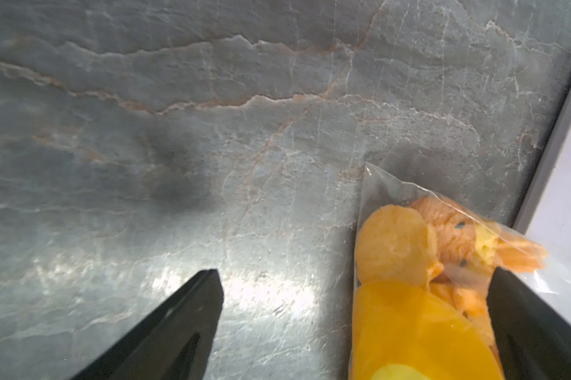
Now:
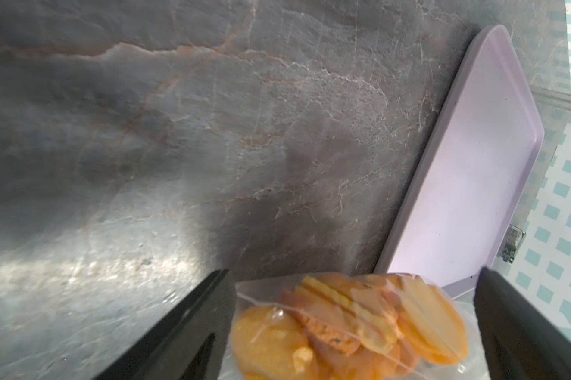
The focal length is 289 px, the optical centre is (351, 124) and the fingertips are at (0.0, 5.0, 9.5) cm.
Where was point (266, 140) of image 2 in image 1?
[360, 174]
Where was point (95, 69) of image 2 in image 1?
[239, 116]
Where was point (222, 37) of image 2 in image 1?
[325, 85]
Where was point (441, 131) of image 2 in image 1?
[546, 170]
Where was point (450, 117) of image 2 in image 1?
[557, 155]
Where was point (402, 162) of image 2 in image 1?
[500, 203]
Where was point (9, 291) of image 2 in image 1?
[176, 282]
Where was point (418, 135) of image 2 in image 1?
[518, 174]
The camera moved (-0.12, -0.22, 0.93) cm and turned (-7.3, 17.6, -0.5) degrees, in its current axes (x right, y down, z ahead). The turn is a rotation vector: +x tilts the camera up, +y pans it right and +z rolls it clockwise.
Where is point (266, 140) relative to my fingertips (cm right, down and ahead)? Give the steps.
Match in image 1: (360, 174)
Lens distortion: small
Without the rotation = (360, 174) rotated by (7.3, -17.6, 0.5) degrees = (269, 137)
Parallax in x = 269 - 266 = 3 px, too small to triangulate
Depth: about 13.1 cm
Right of the camera = (x - centre x) * depth / focal length = (266 - 351) * 13.1 / 289 = -3.9 cm
Down from the camera = (y - centre y) * depth / focal length = (140 - 124) * 13.1 / 289 = 0.7 cm
Offset = (right, down, depth) - fingertips = (-3.9, 0.7, 13.1) - (0.0, 5.0, 9.5) = (-3.9, -4.3, 3.6) cm
Between the fingers? no
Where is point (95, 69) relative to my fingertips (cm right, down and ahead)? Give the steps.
Match in image 1: (239, 116)
Lens distortion: small
Without the rotation = (239, 116) rotated by (7.3, -17.6, 0.5) degrees = (116, 72)
Parallax in x = 116 - 95 = 21 px
Pixels from centre = 116 - 351 = -235 px
Depth = (focal length * move right - pixels from centre * move ahead) / parallax = (289 * (-0.12) - (-235) * 0.93) / 21 = (-34.68 - (-218.55)) / 21 = 183.87 / 21 = 8.8 cm
Right of the camera = (x - centre x) * depth / focal length = (95 - 351) * 8.8 / 289 = -7.8 cm
Down from the camera = (y - centre y) * depth / focal length = (69 - 124) * 8.8 / 289 = -1.7 cm
Offset = (right, down, depth) - fingertips = (-7.8, -1.7, 8.8) - (0.0, 5.0, 9.5) = (-7.8, -6.7, -0.7) cm
Between the fingers? no
